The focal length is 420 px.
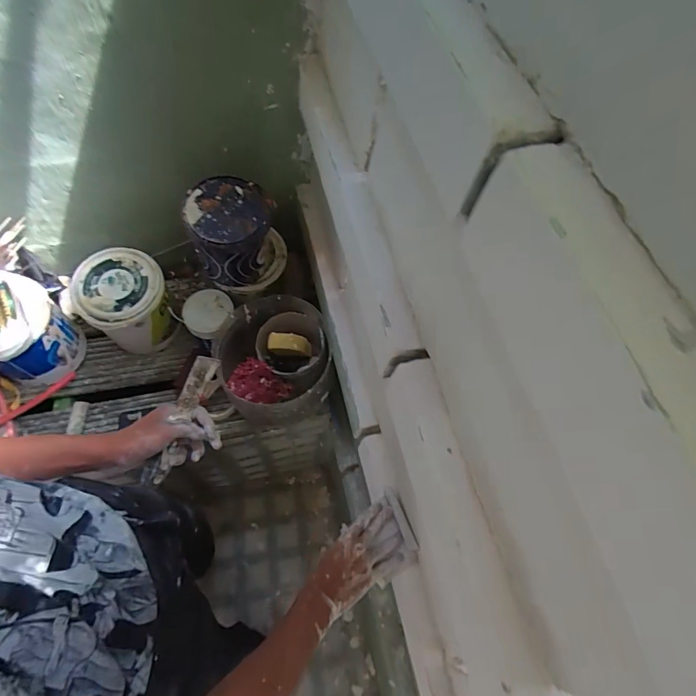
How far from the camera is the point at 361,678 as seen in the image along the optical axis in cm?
123.3

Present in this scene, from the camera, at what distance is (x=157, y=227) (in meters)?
0.991

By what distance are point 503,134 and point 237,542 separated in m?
1.432

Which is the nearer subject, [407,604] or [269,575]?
[407,604]

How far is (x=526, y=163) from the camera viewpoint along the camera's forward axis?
236 millimetres

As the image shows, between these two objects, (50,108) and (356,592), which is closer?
(356,592)

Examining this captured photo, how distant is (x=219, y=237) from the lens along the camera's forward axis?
0.760m

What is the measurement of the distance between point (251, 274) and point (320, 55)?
0.414 m

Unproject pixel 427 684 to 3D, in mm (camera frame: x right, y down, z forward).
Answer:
(112, 474, 598)

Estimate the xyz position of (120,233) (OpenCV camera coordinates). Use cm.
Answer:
(-51.8, -26.1, 96.5)

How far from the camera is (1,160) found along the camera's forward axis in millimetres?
745

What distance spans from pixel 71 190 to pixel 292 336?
51.9 centimetres

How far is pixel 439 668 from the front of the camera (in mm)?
589

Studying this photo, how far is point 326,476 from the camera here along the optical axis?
1.467m

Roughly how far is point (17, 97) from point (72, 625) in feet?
2.486

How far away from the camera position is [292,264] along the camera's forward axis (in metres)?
1.131

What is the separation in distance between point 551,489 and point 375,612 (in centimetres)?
76.8

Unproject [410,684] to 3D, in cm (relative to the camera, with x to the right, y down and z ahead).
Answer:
(11.9, 64.4, 81.2)

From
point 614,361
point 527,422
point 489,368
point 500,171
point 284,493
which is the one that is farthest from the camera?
point 284,493

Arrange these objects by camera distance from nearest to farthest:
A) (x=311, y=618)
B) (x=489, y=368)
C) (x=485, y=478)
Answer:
(x=489, y=368) < (x=485, y=478) < (x=311, y=618)

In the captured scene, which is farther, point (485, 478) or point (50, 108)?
point (50, 108)

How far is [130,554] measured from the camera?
412 millimetres

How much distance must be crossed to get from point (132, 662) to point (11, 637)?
13.9 centimetres
